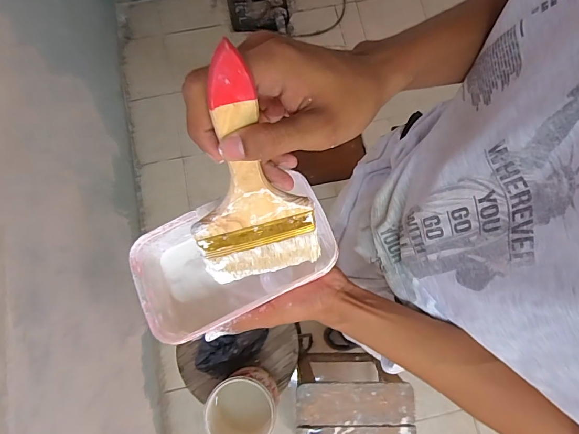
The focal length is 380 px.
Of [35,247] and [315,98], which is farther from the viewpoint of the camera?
[35,247]

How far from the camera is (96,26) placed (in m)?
1.590

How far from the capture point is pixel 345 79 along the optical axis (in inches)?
9.17

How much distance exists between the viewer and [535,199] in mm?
238

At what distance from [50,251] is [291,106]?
0.980 metres

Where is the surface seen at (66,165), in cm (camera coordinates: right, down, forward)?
(-65.1, -15.0, 115.0)

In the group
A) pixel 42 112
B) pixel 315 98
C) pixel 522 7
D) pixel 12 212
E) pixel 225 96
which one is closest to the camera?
pixel 225 96

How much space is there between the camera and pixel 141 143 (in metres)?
1.695

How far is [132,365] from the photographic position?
1.301 meters

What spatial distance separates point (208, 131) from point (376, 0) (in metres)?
1.881

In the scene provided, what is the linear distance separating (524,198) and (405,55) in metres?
0.129

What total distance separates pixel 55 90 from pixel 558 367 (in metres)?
1.386

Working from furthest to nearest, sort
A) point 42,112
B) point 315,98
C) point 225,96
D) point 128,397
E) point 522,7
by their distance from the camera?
point 128,397
point 42,112
point 522,7
point 315,98
point 225,96

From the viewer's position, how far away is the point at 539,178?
0.233 meters

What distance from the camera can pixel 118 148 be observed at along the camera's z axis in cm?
152.6

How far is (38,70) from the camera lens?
1129 mm

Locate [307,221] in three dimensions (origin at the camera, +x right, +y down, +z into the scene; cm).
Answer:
(1.5, 0.4, 29.9)

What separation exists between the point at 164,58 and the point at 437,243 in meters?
1.814

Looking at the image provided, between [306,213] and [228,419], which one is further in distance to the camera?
[228,419]

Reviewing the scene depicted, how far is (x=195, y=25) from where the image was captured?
1789 millimetres

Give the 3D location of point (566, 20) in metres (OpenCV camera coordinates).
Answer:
(0.172, -0.121, 0.225)

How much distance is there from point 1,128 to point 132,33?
1.047 m

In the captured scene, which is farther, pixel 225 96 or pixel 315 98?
pixel 315 98
